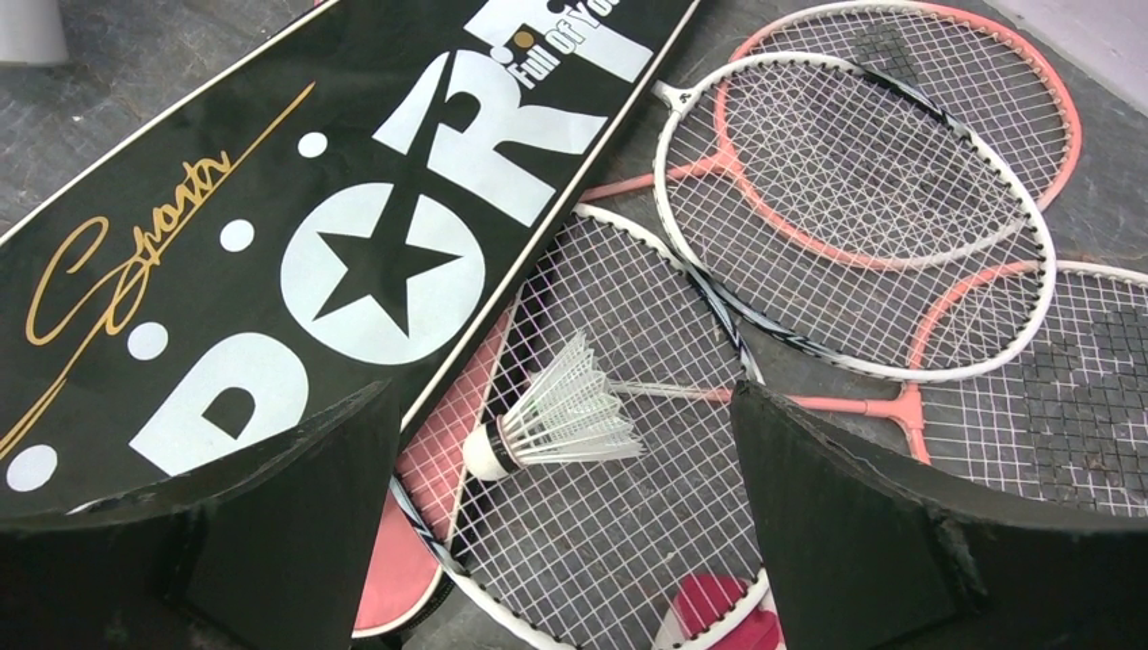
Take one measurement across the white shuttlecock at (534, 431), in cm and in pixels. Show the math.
Actual size: about 7.6 cm
Edges: (467, 468), (609, 392)
Size in pixels = sqrt((609 - 467)^2 + (468 - 392)^2) = 161 px
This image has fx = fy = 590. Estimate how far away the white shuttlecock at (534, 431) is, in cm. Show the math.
Distance = focal length * actual size / size in pixels = 590 * 7.6 / 161 = 27.9 cm
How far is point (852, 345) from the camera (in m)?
0.331
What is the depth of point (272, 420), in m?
0.271
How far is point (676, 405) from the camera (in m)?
0.315
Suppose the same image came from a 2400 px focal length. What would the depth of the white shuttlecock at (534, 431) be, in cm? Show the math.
Distance = focal length * actual size / size in pixels = 2400 * 7.6 / 161 = 113.3 cm
